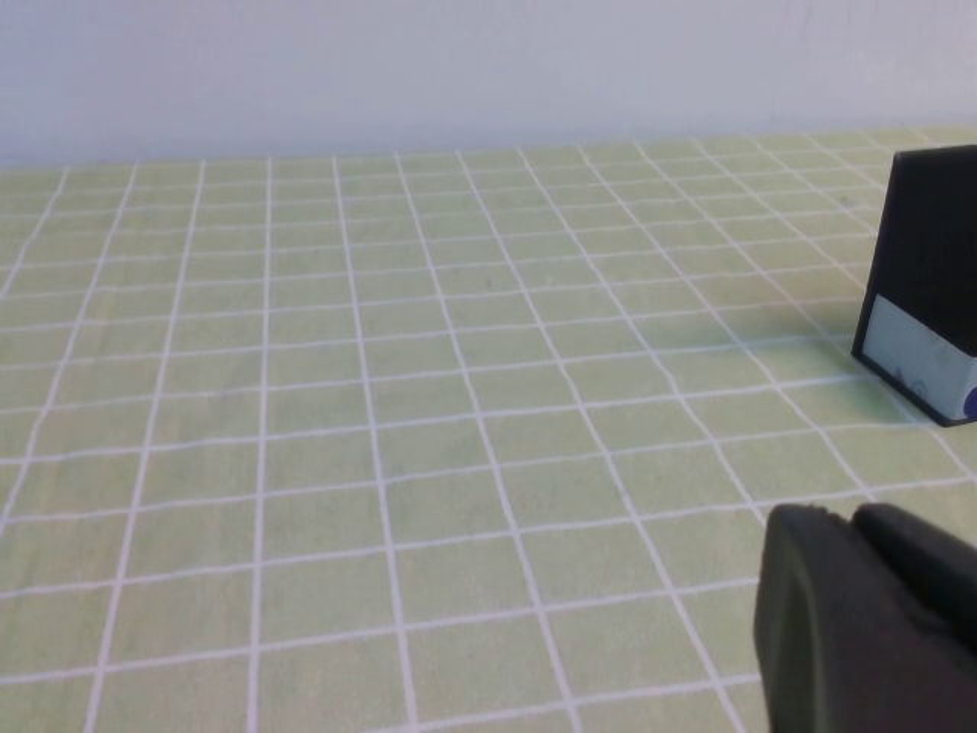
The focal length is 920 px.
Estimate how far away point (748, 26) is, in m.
0.745
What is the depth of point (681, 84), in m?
0.760
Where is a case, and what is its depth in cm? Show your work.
Pixel: (931, 289)
Opposite edges: (914, 151), (914, 402)
Size in pixels = 402 - 151 = 251 px
Real size ≈ 11.6 cm
Distance from the camera = focal length × real size / size in pixels = 920 × 11.6 / 251 = 42.5 cm
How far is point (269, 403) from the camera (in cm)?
43.5
